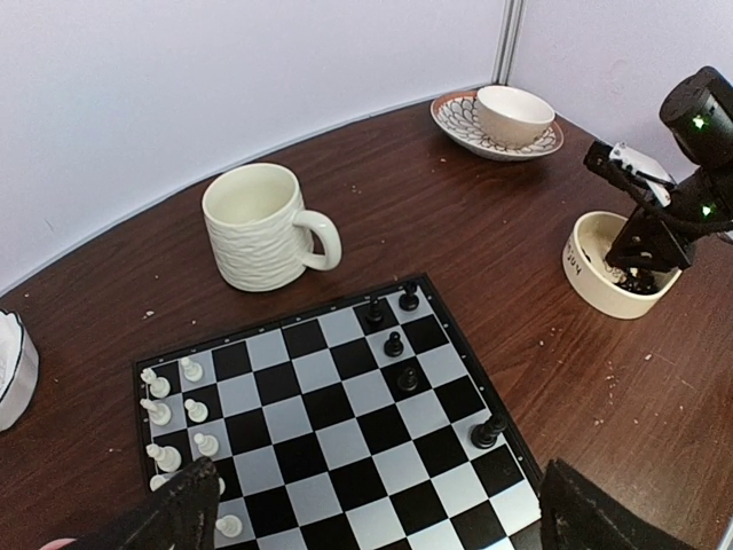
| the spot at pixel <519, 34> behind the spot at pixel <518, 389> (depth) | 35.8 centimeters |
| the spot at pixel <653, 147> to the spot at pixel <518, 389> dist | 58.2 centimeters |
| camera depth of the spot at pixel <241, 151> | 51.6 centimeters |
